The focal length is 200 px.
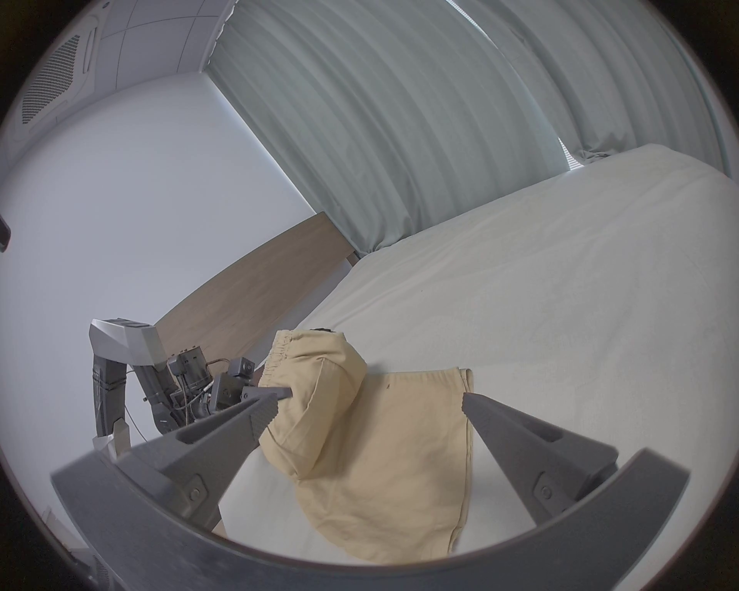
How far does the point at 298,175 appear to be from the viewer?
4.167ft

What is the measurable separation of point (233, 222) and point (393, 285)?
40.56 inches

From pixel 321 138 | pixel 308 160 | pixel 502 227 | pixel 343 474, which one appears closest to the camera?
pixel 343 474

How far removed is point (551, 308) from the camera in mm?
238

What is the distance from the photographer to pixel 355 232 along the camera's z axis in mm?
1440

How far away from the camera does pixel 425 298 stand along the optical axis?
0.506 m

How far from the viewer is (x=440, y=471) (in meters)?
0.171

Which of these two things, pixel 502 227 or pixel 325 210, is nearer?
pixel 502 227

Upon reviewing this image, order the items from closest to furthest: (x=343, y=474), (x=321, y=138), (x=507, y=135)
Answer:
(x=343, y=474)
(x=507, y=135)
(x=321, y=138)

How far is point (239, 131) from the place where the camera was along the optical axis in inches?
43.72

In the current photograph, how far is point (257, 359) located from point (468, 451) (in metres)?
1.026

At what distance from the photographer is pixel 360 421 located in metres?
0.304

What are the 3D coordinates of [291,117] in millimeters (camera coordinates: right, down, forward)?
(-528, -1212, 1018)

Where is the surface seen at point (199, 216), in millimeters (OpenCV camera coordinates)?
(-967, -458, 878)

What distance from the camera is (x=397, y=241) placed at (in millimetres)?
1298

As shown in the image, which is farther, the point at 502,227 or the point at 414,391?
the point at 502,227

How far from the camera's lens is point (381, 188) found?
1.136 metres

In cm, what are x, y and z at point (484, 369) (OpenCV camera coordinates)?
(16.2, 10.3, 24.6)

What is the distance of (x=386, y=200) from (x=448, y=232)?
510 millimetres

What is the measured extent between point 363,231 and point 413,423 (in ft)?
4.318

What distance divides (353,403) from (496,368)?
255mm

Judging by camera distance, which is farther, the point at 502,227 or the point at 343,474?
the point at 502,227

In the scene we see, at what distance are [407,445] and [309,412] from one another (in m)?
0.137
